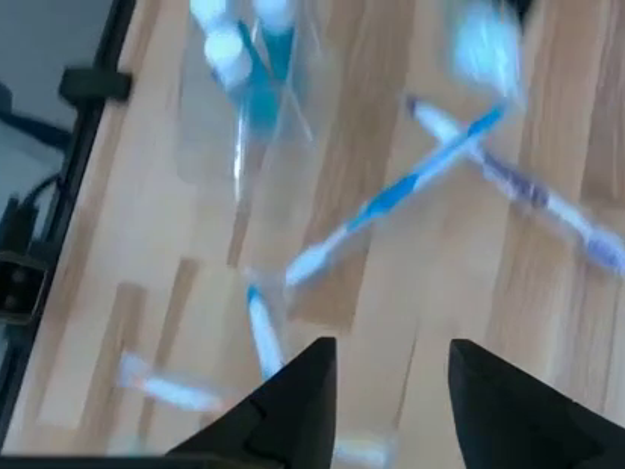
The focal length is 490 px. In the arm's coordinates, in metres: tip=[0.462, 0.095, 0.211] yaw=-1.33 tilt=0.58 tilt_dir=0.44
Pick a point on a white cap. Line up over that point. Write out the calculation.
White cap: at (227, 55)
Going straight down, the gripper lands at: (407, 370)
Offset right in the image ≈ -0.095 m
Offset up in the image ≈ 0.173 m
Image right, in the arm's axes = (cos(yaw), sin(yaw)) = (cos(-1.33), sin(-1.33)) = (0.238, -0.971)
Image up, in the arm's axes = (-sin(yaw), cos(yaw)) = (0.971, 0.238)
Move = offset right × image right + offset up × image up = -0.095 × (0.238, -0.971) + 0.173 × (0.971, 0.238) = (0.145, 0.133) m
Target = tip + move = (0.462, 0.095) + (0.145, 0.133) = (0.607, 0.228) m
Distance to move = √(0.145² + 0.133²) = 0.197 m
Already lined up (within 0.02 m)? 0.197 ≥ 0.02, so no
